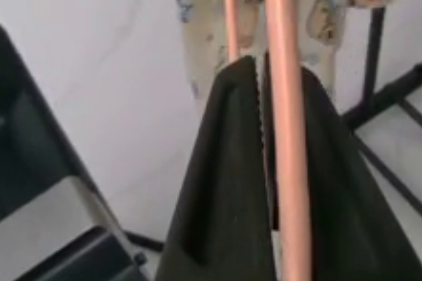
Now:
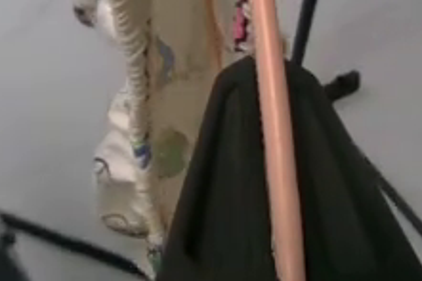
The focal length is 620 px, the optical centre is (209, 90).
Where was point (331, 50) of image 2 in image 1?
[410, 38]
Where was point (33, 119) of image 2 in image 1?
[127, 137]
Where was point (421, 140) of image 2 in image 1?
out of view
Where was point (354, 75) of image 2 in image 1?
out of view
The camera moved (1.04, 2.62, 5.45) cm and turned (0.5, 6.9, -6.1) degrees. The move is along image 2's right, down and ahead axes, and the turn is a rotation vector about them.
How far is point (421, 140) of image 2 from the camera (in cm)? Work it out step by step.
Same point in image 1: out of view, so can't triangulate
Depth ≈ 130.4 cm
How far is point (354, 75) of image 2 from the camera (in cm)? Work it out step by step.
Same point in image 1: out of view, so can't triangulate
Depth ≈ 135.3 cm
